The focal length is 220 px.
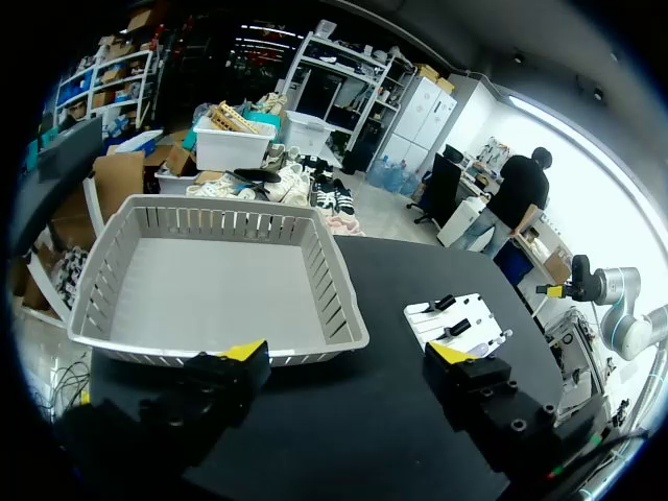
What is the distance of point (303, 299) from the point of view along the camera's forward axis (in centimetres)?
32.3

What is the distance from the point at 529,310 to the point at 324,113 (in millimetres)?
3931

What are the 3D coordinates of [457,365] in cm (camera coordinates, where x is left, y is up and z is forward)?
(-4.6, -4.3, 7.8)

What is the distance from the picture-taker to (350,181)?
2873 mm

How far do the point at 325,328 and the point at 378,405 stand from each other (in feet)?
0.428

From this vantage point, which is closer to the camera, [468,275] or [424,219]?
[468,275]

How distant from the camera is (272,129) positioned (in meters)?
0.951

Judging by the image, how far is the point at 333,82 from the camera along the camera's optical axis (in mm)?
2094

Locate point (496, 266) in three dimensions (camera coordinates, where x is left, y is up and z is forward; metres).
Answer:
(-0.625, -0.015, 0.790)

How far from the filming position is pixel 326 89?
2142 millimetres

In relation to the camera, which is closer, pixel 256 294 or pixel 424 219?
pixel 256 294

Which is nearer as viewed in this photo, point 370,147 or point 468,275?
point 468,275

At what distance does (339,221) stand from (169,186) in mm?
1369

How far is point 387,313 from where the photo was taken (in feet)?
1.215

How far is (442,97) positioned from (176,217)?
3797 mm

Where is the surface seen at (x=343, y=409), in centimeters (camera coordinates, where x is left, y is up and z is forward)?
(0.7, -18.0, 22.7)

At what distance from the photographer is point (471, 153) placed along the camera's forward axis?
10.613 feet

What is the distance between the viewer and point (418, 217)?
2894mm

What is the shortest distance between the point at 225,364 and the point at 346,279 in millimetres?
203

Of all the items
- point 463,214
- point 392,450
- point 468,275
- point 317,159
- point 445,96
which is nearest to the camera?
point 392,450

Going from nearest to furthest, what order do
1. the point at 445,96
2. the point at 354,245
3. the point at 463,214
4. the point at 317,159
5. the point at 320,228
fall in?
the point at 320,228, the point at 354,245, the point at 317,159, the point at 463,214, the point at 445,96

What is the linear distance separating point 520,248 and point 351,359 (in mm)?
3086

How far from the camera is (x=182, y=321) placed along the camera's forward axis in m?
0.215
